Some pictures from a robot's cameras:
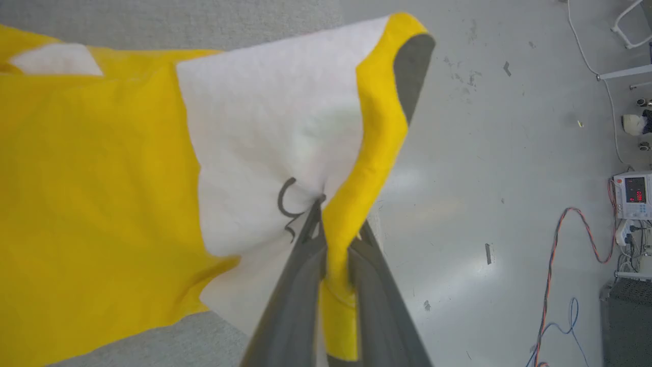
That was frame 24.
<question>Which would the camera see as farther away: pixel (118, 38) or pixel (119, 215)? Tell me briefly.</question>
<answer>Probably pixel (118, 38).</answer>
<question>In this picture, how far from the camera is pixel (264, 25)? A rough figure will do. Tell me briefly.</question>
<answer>0.19 m from the camera.</answer>
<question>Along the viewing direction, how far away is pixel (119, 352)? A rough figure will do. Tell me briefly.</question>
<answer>Depth: 0.14 m.</answer>
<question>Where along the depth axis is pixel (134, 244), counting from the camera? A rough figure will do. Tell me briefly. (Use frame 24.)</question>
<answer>I'd estimate 0.12 m.</answer>
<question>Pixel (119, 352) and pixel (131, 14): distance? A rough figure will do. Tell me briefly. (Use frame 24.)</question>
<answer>0.20 m</answer>
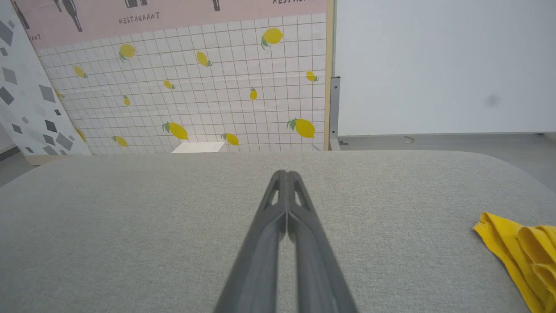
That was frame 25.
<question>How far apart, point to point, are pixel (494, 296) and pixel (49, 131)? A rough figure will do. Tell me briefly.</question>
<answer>~1.80 m</answer>
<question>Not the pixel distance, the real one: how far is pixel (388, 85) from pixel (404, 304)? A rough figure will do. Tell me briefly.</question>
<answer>Roughly 1.02 m.</answer>
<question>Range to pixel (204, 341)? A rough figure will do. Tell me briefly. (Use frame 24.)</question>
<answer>It's 0.16 m away.</answer>
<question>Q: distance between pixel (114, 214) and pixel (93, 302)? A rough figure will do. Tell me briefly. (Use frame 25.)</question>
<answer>0.13 m</answer>
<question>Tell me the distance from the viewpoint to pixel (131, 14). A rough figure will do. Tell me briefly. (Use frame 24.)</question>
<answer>The camera is 0.15 m from pixel (131, 14).</answer>
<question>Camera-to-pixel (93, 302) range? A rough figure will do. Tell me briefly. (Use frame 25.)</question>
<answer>It's 0.21 m away.</answer>
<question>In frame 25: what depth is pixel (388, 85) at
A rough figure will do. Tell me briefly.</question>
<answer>1.01 m, roughly.</answer>
